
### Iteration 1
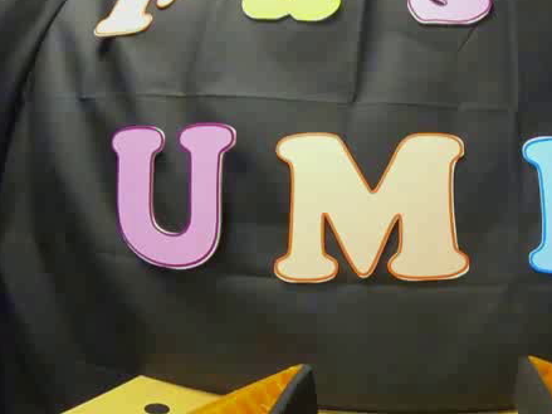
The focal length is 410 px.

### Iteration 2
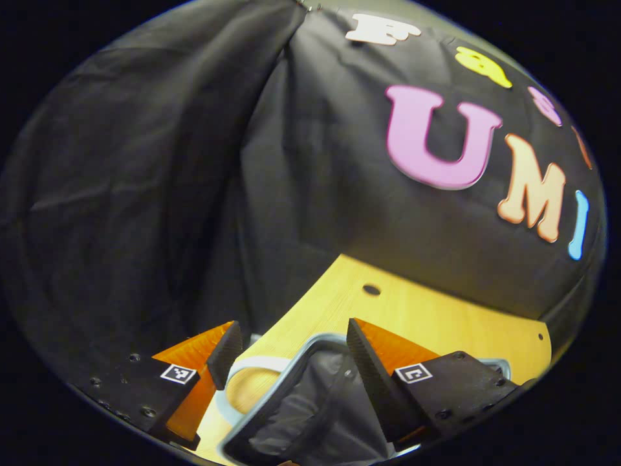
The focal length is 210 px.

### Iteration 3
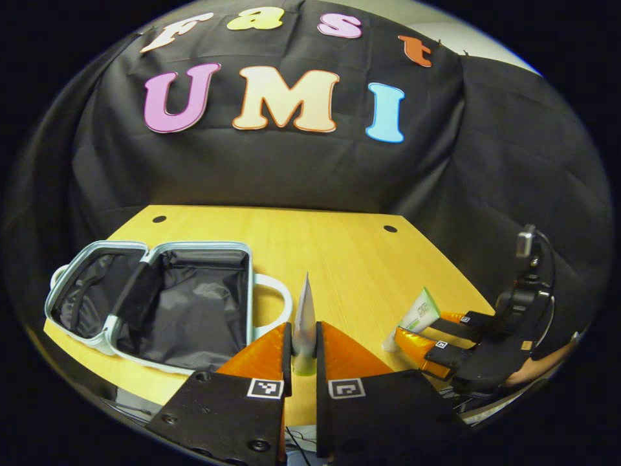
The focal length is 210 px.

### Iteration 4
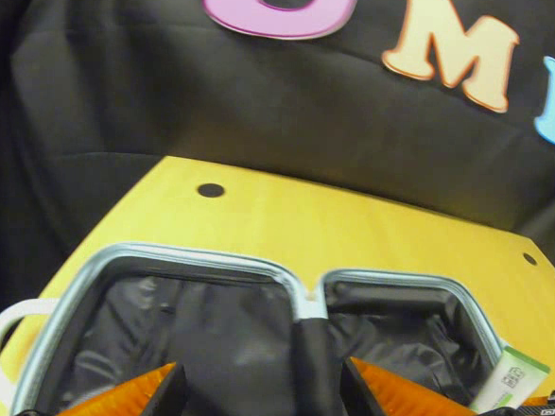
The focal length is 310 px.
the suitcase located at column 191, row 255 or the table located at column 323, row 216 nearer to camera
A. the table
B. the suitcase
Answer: B.
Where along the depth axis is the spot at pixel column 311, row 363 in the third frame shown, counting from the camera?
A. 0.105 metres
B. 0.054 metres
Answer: A.
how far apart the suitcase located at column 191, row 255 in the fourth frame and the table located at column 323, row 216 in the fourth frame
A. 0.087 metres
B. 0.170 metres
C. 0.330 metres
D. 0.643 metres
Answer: C.
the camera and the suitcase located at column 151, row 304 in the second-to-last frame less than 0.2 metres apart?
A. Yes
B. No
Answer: B.
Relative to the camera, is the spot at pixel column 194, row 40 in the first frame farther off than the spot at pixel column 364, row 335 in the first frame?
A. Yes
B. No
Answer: A.
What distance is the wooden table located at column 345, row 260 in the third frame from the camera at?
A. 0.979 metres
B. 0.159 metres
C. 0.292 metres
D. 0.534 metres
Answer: D.
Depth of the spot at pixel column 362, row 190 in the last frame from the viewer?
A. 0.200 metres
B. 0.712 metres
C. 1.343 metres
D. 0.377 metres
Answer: B.
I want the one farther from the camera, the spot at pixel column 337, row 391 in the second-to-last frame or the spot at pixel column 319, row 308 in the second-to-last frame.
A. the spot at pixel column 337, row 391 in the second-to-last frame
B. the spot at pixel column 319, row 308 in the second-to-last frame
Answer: B.
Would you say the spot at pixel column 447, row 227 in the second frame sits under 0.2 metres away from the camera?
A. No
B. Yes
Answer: A.
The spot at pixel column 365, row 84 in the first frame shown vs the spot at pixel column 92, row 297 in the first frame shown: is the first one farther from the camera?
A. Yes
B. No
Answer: B.
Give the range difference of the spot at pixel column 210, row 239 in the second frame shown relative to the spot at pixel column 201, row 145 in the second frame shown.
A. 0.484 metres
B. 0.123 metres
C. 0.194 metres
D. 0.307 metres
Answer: C.
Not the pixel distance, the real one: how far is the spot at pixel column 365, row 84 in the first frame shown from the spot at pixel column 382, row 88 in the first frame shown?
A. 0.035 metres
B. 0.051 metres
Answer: A.
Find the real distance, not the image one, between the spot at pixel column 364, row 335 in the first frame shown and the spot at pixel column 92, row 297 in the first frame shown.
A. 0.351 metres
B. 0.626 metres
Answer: B.
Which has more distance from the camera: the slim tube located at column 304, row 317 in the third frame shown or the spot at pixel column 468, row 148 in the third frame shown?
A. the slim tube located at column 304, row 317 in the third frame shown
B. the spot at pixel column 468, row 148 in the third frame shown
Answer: B.
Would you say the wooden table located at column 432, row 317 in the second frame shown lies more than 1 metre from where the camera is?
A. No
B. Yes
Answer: A.
